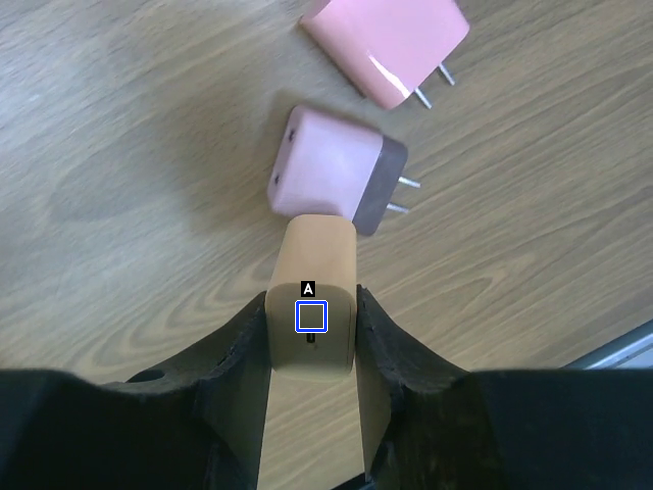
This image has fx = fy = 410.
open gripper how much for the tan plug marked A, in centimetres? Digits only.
2.6
